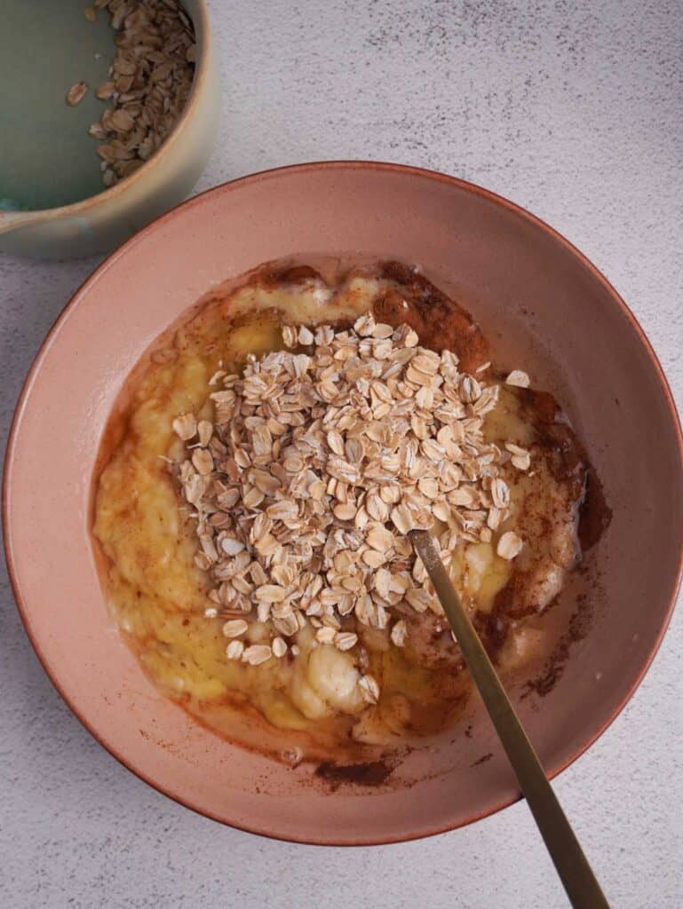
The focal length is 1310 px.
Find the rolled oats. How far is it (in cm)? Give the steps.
Location: (341, 486)
Edges: (223, 628), (450, 354)
Size in pixels = sqrt((450 - 223)^2 + (628 - 354)^2) = 356 px
Real size ≈ 11.0 cm
Depth = focal length * real size / size in pixels = 1310 * 11.0 / 356 = 40.5 cm
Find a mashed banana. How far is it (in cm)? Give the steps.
Location: (312, 664)
Edges: (123, 409), (530, 652)
Size in pixels = sqrt((530 - 123)^2 + (652 - 409)^2) = 474 px
Real size ≈ 14.9 cm
Depth = focal length * real size / size in pixels = 1310 * 14.9 / 474 = 41.2 cm
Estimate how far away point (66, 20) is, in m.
0.445
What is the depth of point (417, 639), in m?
0.409
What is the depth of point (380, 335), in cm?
41.8
